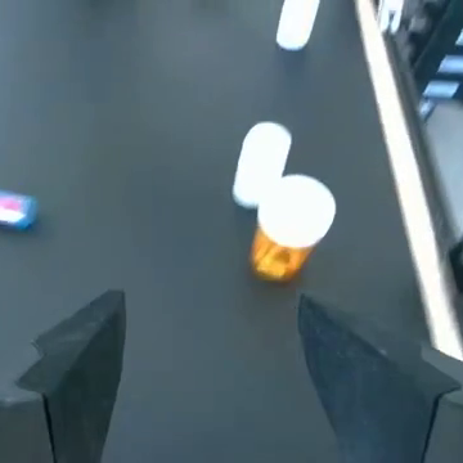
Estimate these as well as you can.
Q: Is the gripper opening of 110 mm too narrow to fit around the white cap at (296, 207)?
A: No.
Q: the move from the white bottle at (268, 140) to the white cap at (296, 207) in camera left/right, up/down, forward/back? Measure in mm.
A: 10 mm to the right; 50 mm down; 35 mm back.
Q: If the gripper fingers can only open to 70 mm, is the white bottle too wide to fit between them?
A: No.
